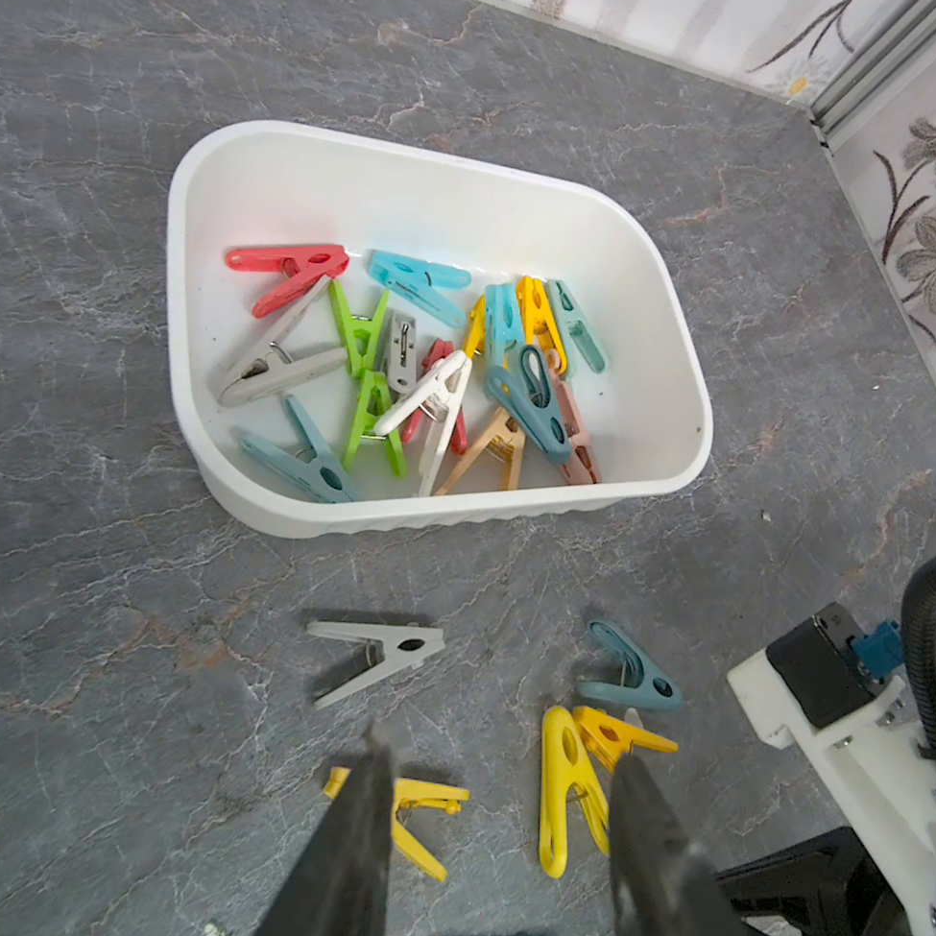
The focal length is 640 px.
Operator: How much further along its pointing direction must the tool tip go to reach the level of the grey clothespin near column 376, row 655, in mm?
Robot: That'd be 132mm.
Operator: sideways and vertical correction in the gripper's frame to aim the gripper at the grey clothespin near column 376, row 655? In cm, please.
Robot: Go 4.8cm left and 11.3cm down.
